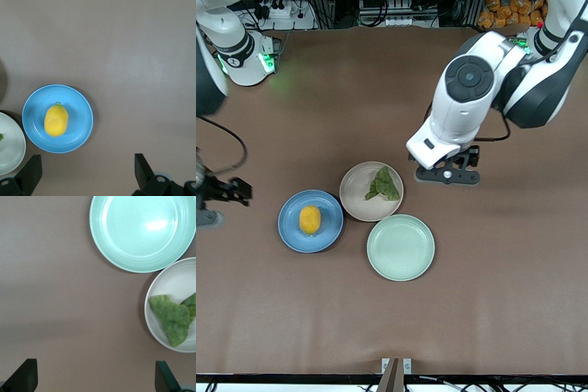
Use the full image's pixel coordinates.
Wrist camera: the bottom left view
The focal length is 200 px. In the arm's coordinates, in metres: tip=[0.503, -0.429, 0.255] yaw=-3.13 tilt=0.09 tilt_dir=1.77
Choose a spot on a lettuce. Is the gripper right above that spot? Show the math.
Lettuce: pixel (176, 317)
Going straight down, the gripper lands at: (102, 302)
Offset right in the picture ≈ 0.146 m
Offset up in the picture ≈ -0.028 m
Picture right, in the arm's axes = (cos(yaw), sin(yaw)) = (cos(-3.13), sin(-3.13)) = (-1.000, -0.012)
Picture up, in the arm's axes = (-sin(yaw), cos(yaw)) = (0.012, -1.000)
Move = offset right × picture right + offset up × picture up = 0.146 × (-1.000, -0.012) + (-0.028) × (0.012, -1.000) = (-0.146, 0.026) m
New position = tip + move = (0.503, -0.429) + (-0.146, 0.026) = (0.357, -0.403) m
Length of the move = √((-0.146)² + 0.026²) = 0.148 m
Lined up (within 0.02 m)? 0.148 ≥ 0.02, so no
